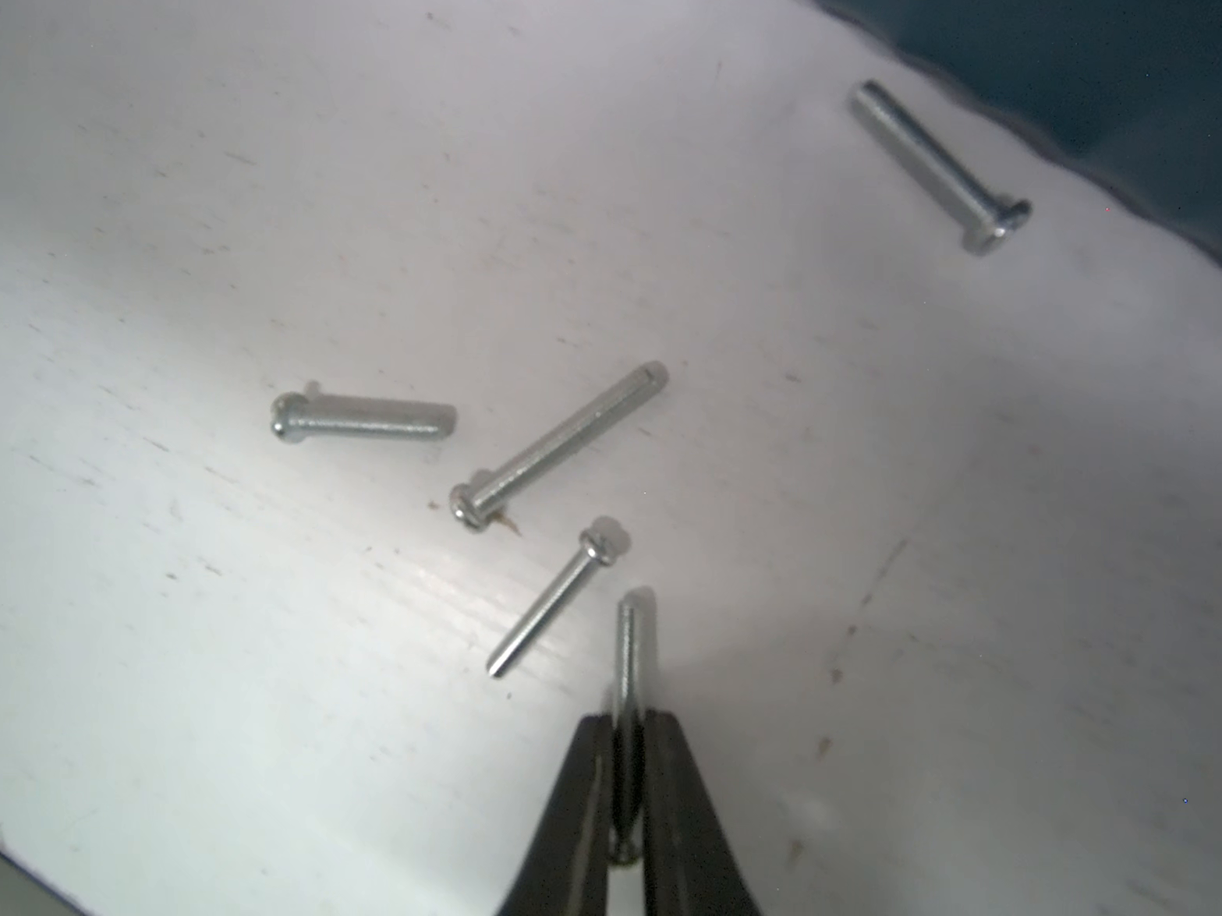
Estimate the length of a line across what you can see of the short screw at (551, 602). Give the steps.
Physical size ~ 3.4 cm
Opposite edges: (491, 675), (616, 524)
Size in the image = sqrt((616 - 491)**2 + (675 - 524)**2) = 196 px
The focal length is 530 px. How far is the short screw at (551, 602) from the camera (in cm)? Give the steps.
Depth = focal length * physical size / size in the image = 530 * 3.4 / 196 = 9.2 cm
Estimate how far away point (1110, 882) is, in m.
0.08
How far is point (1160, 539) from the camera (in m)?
0.08
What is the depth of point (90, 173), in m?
0.11
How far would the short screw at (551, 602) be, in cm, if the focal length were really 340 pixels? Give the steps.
Depth = focal length * physical size / size in the image = 340 * 3.4 / 196 = 5.9 cm
